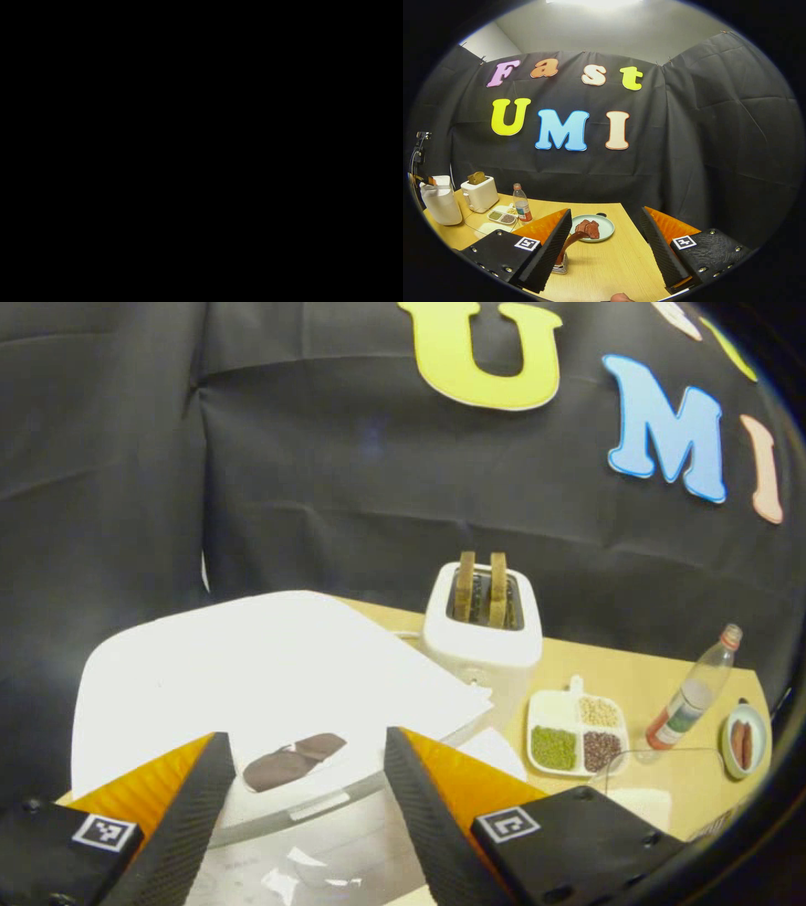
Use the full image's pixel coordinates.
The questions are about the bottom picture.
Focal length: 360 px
Prompt: the depth at the white toaster at (478,632) (m)? Use a full sentence.
Response: The estimated depth of the white toaster at (478,632) from the camera is 0.371m.

Prompt: What distance is the surface at (209,576) from the camera at (m)? Use a full sentence.
Response: From where the picture was taken, the surface at (209,576) is about 0.910m away.

Prompt: Tell me if the surface at (303,386) is nearer to the camera than 0.35m.
Response: No

Prompt: Which is nearest the camera out of the surface at (518,692) and the surface at (488,803)? Use a full sentence.
Response: In this photo, of the surface at (518,692) and the surface at (488,803), the one closer to the camera is the surface at (488,803).

Prompt: Let me check the distance from the white toaster at (478,632) to the surface at (303,386). In m, please. Use a full sentence.
Response: The segment joining the white toaster at (478,632) and the surface at (303,386) has a length of 0.691m.

